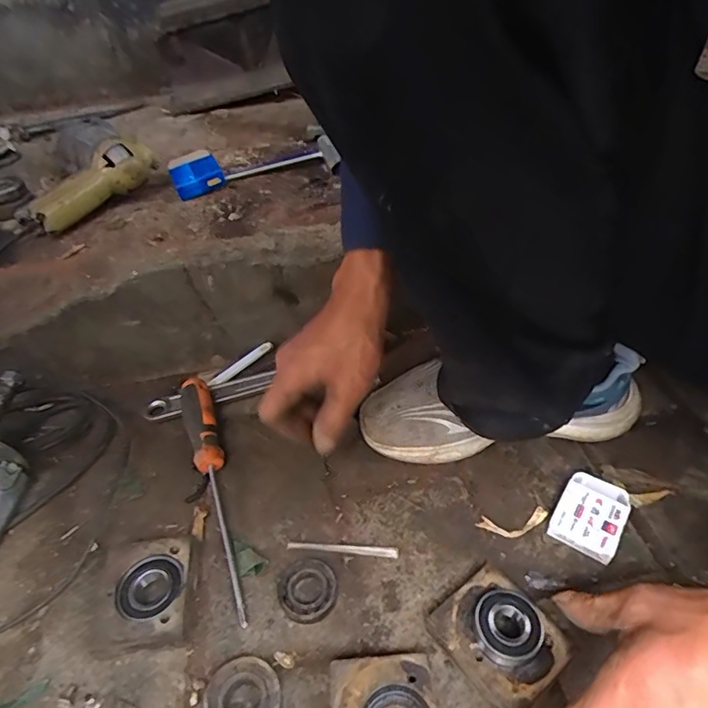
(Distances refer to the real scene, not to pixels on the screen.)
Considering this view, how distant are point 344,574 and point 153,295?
34.0 cm

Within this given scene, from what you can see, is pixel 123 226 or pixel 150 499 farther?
pixel 123 226

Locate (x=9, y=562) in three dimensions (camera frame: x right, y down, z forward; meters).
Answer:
(-0.305, 0.185, 0.449)

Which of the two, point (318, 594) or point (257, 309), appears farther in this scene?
point (257, 309)

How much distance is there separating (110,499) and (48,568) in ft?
0.234

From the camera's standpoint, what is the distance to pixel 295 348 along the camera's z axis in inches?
15.74

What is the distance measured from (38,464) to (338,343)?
35.8 centimetres

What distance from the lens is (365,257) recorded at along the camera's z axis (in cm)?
40.0

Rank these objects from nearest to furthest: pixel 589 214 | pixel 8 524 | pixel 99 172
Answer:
1. pixel 589 214
2. pixel 8 524
3. pixel 99 172

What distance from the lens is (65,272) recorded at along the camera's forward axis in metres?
0.531

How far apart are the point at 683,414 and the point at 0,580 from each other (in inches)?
26.04

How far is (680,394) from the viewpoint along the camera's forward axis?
0.528 m

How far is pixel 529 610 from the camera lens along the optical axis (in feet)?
1.145

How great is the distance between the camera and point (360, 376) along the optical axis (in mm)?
396

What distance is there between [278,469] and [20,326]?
31.8cm

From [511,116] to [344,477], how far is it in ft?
1.228

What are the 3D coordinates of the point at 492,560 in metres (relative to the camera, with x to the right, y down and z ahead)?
(0.114, 0.171, 0.419)

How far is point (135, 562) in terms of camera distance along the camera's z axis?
16.22 inches

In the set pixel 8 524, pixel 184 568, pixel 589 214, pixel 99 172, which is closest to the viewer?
pixel 589 214

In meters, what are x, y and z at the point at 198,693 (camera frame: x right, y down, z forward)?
(-0.110, 0.240, 0.358)

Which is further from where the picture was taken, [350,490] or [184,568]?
[350,490]

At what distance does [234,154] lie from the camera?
2.182ft

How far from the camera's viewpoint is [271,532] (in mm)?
446
